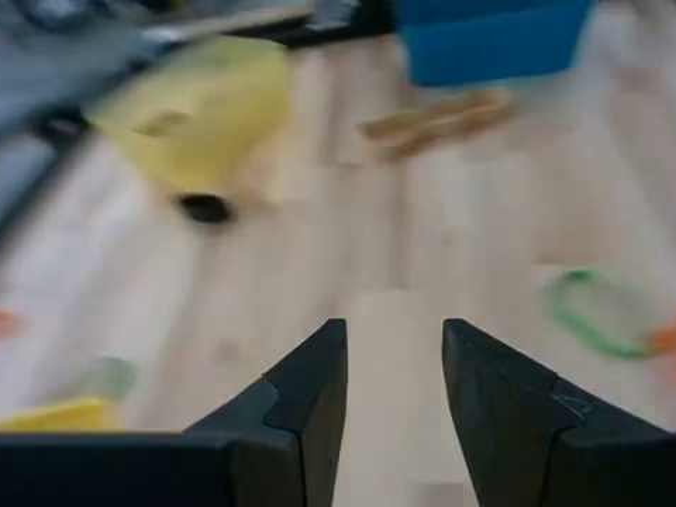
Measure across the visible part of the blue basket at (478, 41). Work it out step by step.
True size ≈ 17.0 cm
Opposite edges: (404, 42), (576, 42)
Apparent size = 576 − 404 = 172 px
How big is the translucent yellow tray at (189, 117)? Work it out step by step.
True size ≈ 19.6 cm
Opposite edges: (138, 168), (265, 41)
Apparent size = √((265 − 138)² + (168 − 41)²) = 180 px
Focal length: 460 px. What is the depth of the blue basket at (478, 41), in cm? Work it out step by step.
Distance from the camera = focal length × true size ÷ apparent size = 460 × 17.0 ÷ 172 = 45.5 cm
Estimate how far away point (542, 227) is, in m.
0.336
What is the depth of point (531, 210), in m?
0.349
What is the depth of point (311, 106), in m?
0.522
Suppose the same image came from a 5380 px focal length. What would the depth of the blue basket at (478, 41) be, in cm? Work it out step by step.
Distance from the camera = focal length × true size ÷ apparent size = 5380 × 17.0 ÷ 172 = 531.7 cm
